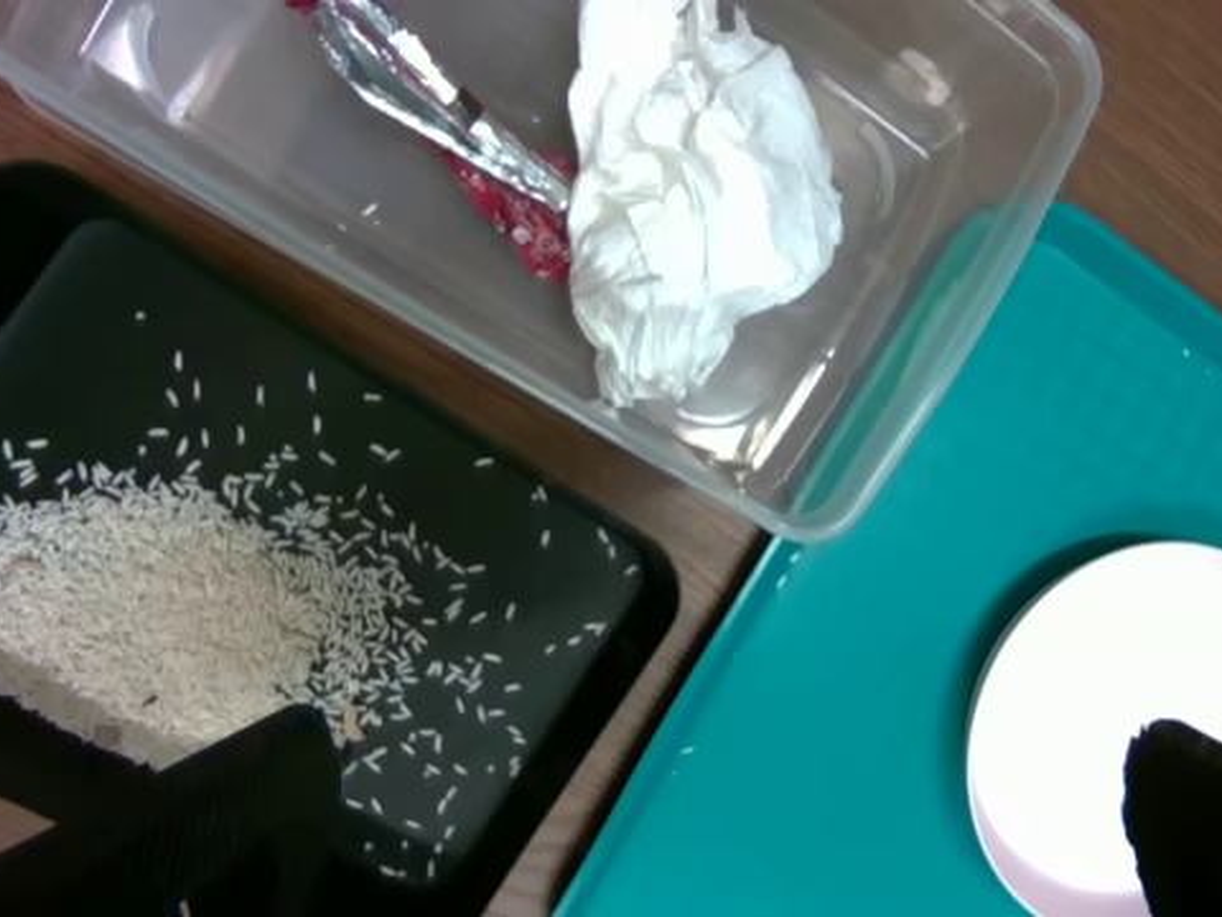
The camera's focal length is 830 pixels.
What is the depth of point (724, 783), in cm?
35.8
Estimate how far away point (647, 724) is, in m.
0.350
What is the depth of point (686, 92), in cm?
28.9
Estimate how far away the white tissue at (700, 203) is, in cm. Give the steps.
Real size ≈ 10.0 cm
Endpoints: (571, 203), (838, 203)
Apparent size = 838 − 571 = 267 px
Depth = focal length × real size ÷ apparent size = 830 × 10.0 ÷ 267 = 31.1 cm
